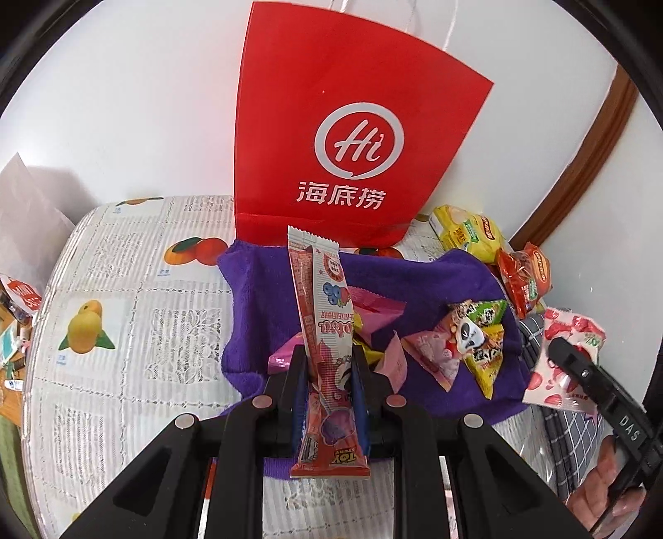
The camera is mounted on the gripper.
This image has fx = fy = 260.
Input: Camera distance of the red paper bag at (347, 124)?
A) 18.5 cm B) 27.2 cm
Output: A)
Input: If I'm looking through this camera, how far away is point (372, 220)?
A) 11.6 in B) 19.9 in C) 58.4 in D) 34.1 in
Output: A)
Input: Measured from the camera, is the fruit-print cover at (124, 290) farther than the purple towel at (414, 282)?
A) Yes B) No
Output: B)
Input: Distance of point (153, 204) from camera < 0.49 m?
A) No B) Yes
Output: B)
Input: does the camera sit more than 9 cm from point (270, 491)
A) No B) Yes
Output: B)
